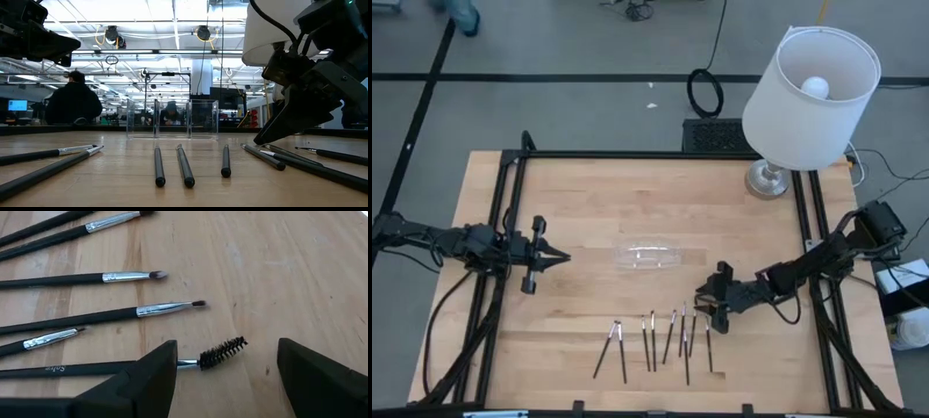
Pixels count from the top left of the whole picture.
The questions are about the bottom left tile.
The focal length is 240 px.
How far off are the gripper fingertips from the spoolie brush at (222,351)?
0.004 meters
